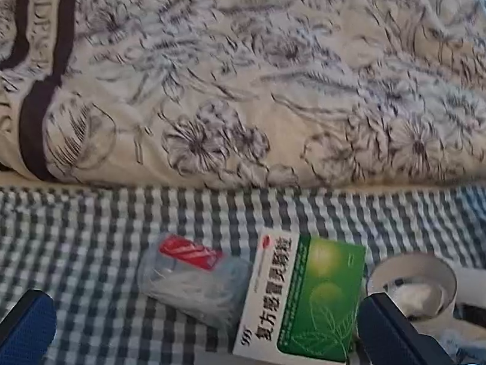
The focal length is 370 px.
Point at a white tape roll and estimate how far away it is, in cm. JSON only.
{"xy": [415, 286], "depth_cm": 27.4}
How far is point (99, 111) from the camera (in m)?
0.428
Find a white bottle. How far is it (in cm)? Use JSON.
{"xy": [481, 287], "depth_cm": 24.4}
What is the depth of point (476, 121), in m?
0.412
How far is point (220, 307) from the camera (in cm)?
28.6
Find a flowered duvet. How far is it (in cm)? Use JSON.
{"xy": [190, 48], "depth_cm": 53.3}
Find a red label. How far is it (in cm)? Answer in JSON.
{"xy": [191, 252], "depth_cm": 30.2}
